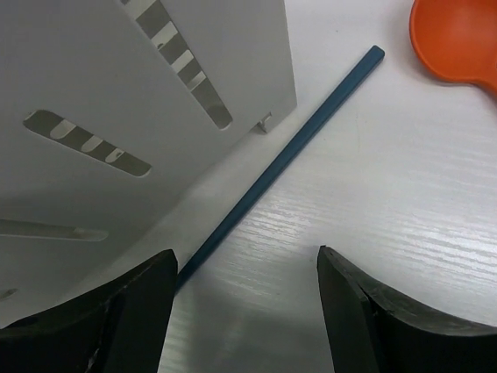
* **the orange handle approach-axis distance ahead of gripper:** 52mm
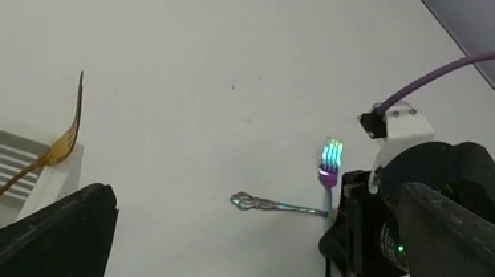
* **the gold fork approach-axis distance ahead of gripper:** 125mm
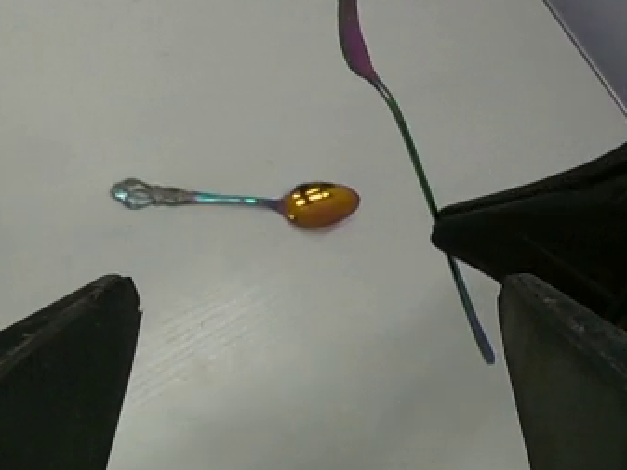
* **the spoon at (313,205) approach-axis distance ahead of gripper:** 231mm
